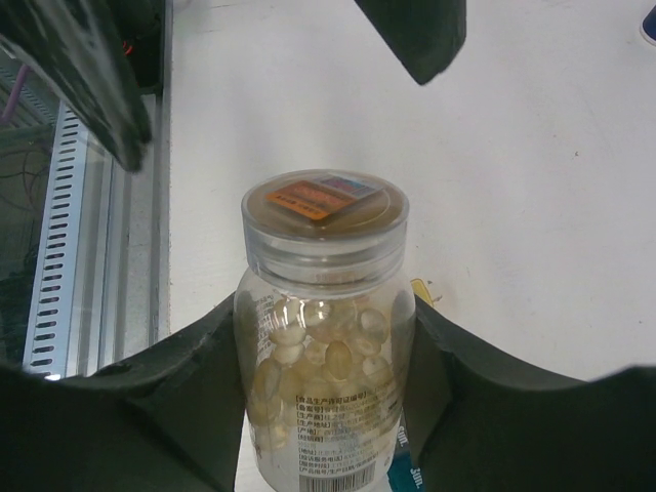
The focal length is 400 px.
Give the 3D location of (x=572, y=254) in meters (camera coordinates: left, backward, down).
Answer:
(-0.220, -0.359, 0.005)

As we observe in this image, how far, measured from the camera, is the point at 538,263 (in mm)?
357

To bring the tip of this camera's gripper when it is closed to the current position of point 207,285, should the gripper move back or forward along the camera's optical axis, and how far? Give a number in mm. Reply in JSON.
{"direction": "forward", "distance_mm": 208}

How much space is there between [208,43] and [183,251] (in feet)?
0.871

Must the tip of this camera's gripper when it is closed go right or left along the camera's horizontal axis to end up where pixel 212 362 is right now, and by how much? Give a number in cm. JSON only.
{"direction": "left", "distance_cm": 2.5}

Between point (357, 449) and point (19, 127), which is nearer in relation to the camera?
point (357, 449)

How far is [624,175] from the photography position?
0.388 meters

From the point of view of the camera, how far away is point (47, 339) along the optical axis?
0.345m

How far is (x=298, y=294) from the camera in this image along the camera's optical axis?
0.091 meters

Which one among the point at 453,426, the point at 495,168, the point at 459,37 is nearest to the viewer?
the point at 453,426

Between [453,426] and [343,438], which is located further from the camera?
[343,438]

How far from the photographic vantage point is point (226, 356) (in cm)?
10.2

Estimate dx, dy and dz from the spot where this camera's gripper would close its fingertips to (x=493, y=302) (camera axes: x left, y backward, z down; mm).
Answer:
(-144, -195, 29)

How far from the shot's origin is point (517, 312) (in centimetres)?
34.1

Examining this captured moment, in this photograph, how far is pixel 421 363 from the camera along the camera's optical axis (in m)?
0.105

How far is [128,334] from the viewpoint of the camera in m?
0.345

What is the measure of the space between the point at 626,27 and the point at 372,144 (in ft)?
1.130

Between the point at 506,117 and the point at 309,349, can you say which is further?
the point at 506,117

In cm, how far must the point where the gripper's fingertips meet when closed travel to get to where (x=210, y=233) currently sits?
25.5

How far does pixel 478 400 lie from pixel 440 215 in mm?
324

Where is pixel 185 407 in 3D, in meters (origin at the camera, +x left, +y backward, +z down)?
(0.027, -0.074, 0.029)

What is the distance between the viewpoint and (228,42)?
18.43 inches

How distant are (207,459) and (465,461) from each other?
55 millimetres

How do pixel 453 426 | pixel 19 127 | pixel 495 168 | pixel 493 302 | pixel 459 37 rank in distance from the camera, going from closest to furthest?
pixel 453 426 < pixel 459 37 < pixel 493 302 < pixel 495 168 < pixel 19 127

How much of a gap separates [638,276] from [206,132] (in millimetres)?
435

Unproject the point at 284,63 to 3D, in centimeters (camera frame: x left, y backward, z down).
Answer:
(5.2, -45.4, -21.2)

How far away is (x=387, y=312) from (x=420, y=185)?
1.028ft
